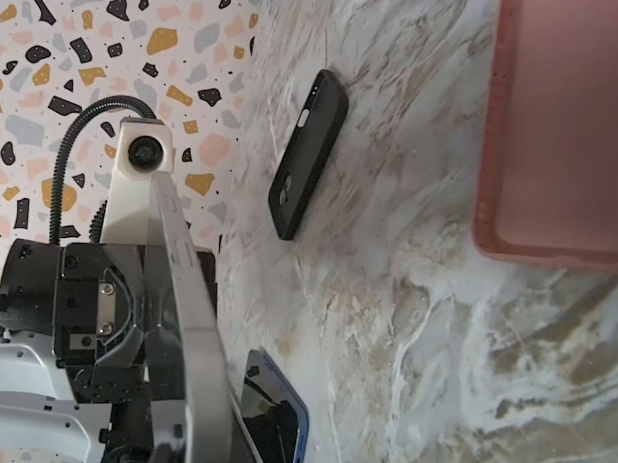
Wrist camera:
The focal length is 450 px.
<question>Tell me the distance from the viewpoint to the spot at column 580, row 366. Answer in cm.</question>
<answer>roughly 18.6 centimeters</answer>
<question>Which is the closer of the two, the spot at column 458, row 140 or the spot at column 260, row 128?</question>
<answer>the spot at column 458, row 140</answer>
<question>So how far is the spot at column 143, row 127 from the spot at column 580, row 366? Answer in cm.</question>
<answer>roughly 22.2 centimeters</answer>
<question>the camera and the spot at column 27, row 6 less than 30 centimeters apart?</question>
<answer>no</answer>
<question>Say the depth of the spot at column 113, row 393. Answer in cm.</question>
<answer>roughly 37.7 centimeters</answer>
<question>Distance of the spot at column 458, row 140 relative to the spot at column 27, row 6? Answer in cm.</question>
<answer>roughly 77.0 centimeters</answer>
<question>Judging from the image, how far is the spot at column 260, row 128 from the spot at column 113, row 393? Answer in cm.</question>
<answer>roughly 39.4 centimeters</answer>
